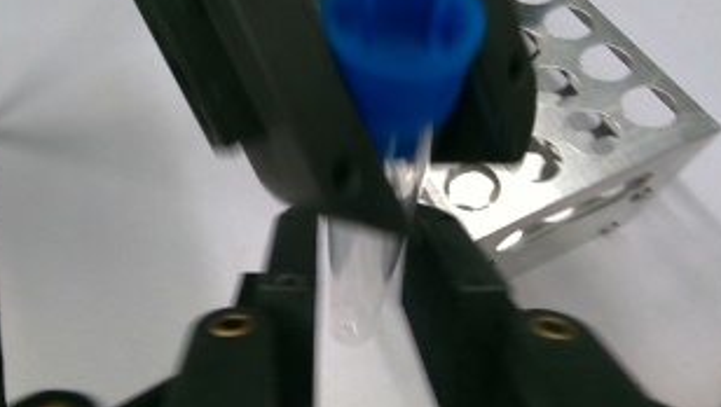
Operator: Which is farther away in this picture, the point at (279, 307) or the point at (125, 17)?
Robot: the point at (125, 17)
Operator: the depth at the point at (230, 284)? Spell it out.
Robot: twenty-four centimetres
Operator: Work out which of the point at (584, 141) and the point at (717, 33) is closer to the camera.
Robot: the point at (584, 141)
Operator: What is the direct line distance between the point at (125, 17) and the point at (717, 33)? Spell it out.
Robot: thirty-six centimetres
